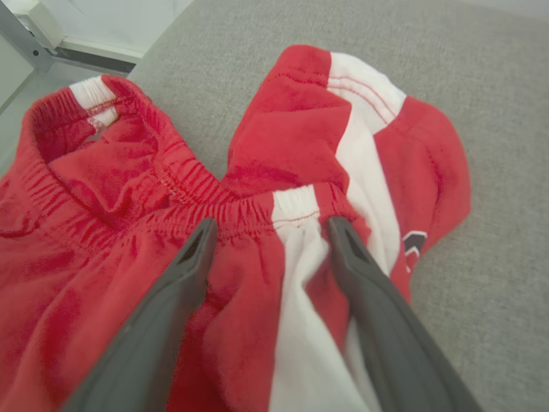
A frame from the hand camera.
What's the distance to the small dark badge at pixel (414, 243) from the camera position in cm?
10.3
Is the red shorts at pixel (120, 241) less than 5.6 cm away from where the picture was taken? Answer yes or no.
No.
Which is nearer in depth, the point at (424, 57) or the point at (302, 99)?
point at (302, 99)
